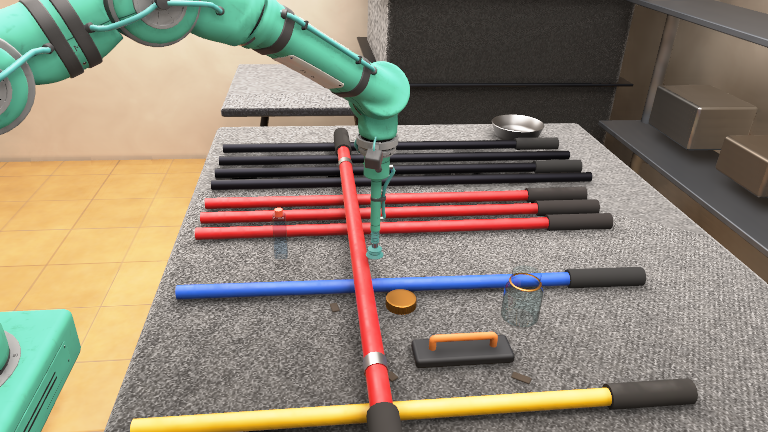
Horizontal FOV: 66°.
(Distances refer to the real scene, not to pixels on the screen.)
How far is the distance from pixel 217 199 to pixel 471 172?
2.181ft

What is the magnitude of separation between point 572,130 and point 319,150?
0.84 meters

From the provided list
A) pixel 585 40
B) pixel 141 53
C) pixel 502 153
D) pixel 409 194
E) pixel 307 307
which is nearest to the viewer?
pixel 307 307

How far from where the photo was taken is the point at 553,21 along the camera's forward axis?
7.646 ft

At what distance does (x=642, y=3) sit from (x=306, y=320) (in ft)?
5.94

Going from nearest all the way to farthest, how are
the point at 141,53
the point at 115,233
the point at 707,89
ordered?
1. the point at 707,89
2. the point at 115,233
3. the point at 141,53

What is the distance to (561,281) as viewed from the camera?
112.1 cm

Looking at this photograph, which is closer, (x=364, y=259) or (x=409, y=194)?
(x=364, y=259)

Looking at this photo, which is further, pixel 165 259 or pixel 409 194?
pixel 165 259

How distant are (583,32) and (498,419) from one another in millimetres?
1948

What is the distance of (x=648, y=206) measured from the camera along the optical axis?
1450 mm

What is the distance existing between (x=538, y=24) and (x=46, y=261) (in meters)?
2.22

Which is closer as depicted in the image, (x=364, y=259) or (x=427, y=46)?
(x=364, y=259)

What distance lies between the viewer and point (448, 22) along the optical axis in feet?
7.50

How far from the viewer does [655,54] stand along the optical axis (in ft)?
10.13

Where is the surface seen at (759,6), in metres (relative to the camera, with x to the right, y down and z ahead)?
(1.510, -0.843, 2.367)

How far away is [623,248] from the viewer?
4.161 ft

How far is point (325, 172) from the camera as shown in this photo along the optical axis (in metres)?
1.53

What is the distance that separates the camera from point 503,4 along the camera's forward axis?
2.28 metres

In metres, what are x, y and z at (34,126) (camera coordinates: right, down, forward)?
(-1.916, -0.491, 3.227)

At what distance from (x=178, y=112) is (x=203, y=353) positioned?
2.62m

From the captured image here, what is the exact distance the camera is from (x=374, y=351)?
871mm

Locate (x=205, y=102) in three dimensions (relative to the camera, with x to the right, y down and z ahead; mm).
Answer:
(-993, -631, 3273)
